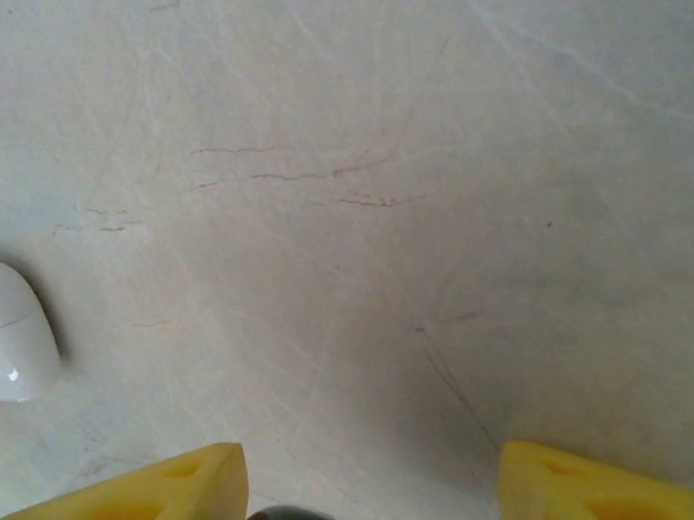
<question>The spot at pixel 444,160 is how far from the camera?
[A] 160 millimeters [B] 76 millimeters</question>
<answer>B</answer>
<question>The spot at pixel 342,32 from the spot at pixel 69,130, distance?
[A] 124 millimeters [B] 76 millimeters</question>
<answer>B</answer>
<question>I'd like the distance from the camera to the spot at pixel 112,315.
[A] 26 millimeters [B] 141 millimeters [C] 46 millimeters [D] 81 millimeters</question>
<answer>B</answer>
